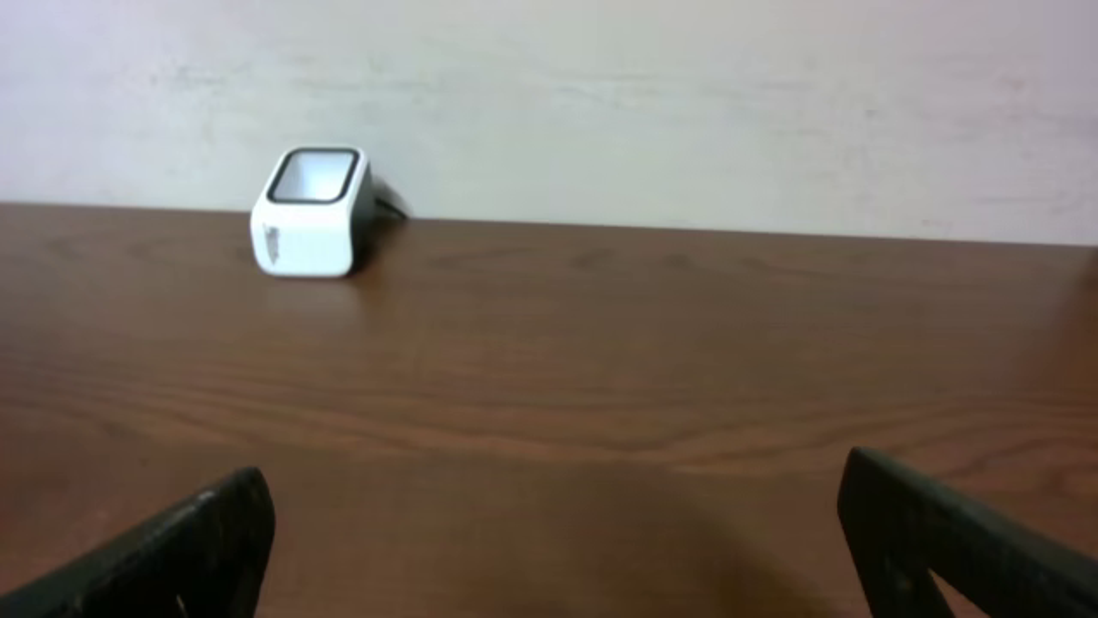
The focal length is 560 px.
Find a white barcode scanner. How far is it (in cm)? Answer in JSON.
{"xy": [314, 203], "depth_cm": 48.0}
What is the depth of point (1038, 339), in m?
0.435
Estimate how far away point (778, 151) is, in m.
0.560
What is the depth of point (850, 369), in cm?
39.6
